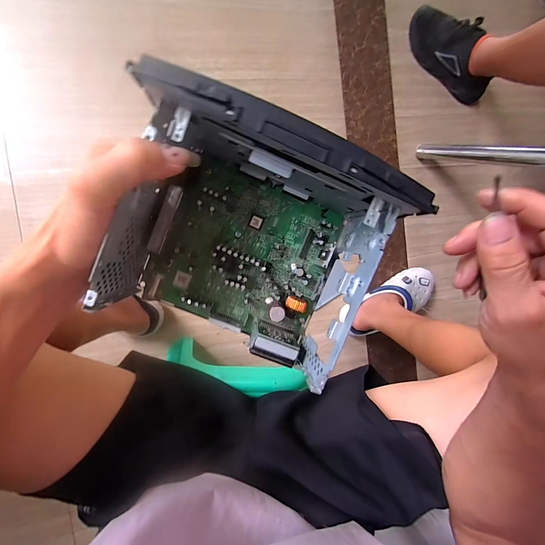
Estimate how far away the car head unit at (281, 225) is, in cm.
23.3
